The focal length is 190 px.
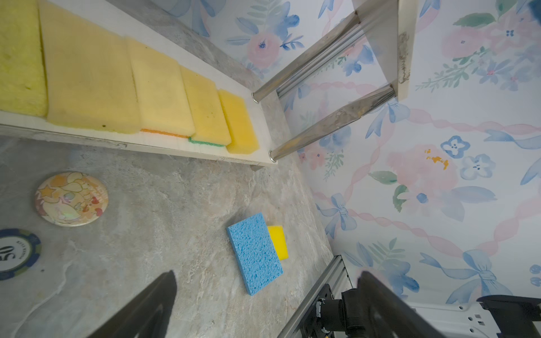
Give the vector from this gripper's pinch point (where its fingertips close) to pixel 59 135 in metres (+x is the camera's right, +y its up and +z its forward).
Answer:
(-0.187, 0.083, 0.078)

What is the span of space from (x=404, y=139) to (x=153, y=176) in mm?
752

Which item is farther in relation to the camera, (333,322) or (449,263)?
(449,263)

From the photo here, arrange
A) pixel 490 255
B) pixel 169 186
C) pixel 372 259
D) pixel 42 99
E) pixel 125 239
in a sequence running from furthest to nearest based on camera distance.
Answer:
pixel 372 259, pixel 490 255, pixel 169 186, pixel 125 239, pixel 42 99

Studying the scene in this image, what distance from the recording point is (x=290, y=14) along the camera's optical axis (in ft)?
1.94

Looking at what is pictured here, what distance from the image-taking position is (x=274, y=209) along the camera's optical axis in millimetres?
512

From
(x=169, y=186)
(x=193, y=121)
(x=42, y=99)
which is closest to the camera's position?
(x=42, y=99)

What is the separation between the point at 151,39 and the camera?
0.29 meters

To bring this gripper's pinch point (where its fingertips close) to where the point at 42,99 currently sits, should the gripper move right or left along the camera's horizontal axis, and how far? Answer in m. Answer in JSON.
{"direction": "left", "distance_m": 0.184}

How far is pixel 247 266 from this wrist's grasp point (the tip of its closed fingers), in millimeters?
279

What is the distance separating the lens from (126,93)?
0.690 ft

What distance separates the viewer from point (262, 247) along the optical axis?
37.4 centimetres

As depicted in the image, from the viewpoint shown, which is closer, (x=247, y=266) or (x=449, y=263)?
(x=247, y=266)

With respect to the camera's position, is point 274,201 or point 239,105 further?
point 274,201

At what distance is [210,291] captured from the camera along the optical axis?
296 millimetres

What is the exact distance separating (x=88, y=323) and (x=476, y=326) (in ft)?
2.01

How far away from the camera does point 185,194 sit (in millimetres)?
321

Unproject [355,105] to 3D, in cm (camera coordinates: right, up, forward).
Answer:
(17.0, 12.1, 35.9)

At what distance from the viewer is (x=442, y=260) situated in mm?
593

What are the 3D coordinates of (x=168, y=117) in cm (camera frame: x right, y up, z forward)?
(-12.6, 6.7, 24.3)

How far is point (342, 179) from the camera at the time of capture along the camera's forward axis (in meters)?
0.77

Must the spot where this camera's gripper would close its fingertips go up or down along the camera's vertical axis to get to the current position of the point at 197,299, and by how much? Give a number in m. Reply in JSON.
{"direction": "down", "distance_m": 0.122}

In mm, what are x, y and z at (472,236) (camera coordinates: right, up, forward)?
(607, -172, 556)

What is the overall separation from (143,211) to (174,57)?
0.24m

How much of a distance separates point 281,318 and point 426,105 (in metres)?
0.73

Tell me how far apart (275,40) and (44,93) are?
2.167 ft

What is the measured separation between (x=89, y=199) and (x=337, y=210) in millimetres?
759
